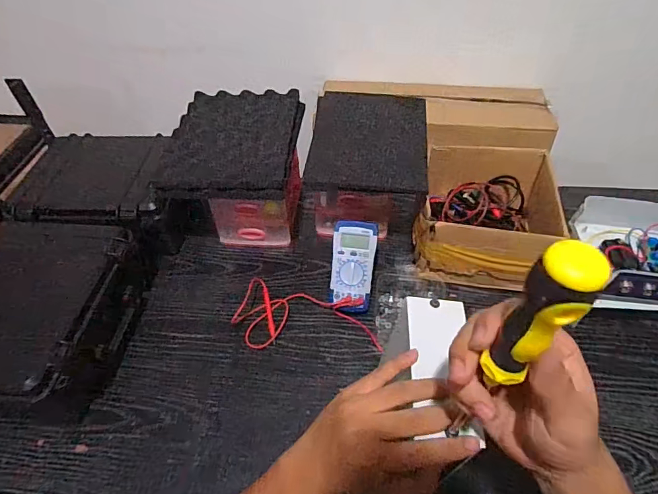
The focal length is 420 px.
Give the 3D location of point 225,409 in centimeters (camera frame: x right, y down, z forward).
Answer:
(-14.5, 22.8, 59.2)

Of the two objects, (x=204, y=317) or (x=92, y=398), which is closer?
(x=92, y=398)

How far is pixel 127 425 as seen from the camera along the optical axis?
0.577m

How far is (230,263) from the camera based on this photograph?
741 mm

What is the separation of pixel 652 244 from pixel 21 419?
3.065ft

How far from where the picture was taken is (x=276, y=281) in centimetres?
71.3

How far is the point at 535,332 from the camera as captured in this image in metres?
0.205

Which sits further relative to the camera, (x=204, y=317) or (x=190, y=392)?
(x=204, y=317)

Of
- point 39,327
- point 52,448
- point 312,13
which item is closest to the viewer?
point 52,448

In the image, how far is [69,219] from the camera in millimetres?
745

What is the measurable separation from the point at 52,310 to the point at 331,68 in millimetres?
823

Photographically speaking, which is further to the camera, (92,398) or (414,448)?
(92,398)

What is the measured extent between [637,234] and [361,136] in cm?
46.0

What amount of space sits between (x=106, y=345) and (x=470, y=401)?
21.37 inches

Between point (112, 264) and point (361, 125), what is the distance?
45.9cm

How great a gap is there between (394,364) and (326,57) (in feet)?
2.947

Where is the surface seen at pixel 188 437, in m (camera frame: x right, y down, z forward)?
(-0.190, 0.258, 0.570)

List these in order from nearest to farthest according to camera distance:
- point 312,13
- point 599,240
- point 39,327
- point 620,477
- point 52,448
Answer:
1. point 620,477
2. point 52,448
3. point 599,240
4. point 39,327
5. point 312,13

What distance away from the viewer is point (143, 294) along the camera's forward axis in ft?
2.262

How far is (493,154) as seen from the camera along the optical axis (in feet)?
2.524

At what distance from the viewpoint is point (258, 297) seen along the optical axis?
2.270ft

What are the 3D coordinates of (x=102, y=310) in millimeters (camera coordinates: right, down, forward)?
(-336, 95, 625)

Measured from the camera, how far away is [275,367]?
0.626m
